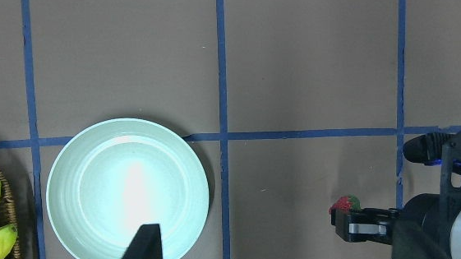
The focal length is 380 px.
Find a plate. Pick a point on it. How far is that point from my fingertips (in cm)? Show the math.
Where the fingertips would meet: pixel (276, 231), depth ≈ 15.9 cm
Plate: pixel (126, 173), depth ≈ 49.1 cm
Forward = object depth - fingertip depth = 49.1 - 15.9 = 33.2 cm
Right of the fingertips ≈ -16.9 cm
Down from the fingertips ≈ 0.6 cm
Straight-line distance = sqrt(forward^2 + right^2 + down^2) = sqrt(33.2^2 + (-16.9)^2 + 0.6^2) = 37.3 cm
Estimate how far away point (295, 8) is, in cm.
49.6
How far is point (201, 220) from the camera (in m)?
0.491
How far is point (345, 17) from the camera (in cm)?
50.2
